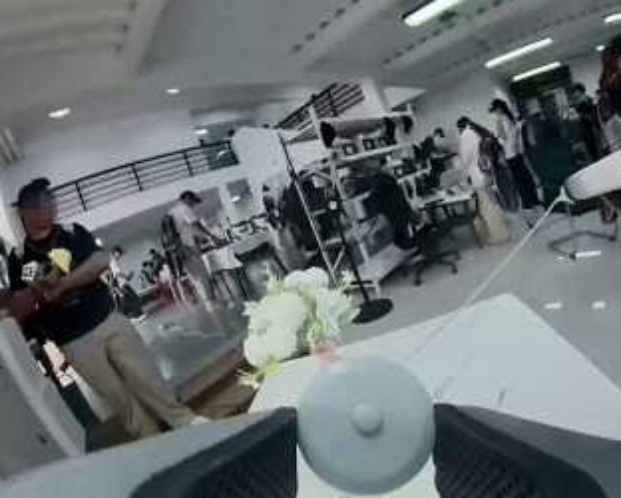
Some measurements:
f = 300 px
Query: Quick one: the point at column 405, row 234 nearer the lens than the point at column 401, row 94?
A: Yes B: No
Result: A
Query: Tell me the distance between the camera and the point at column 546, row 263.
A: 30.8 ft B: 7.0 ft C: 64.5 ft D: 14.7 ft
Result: B
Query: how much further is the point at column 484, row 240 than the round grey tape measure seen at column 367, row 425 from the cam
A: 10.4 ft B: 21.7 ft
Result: A
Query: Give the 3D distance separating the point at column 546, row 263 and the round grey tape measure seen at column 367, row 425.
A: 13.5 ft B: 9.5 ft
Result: B
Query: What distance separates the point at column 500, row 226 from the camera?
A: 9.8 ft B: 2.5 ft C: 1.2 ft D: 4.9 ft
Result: A
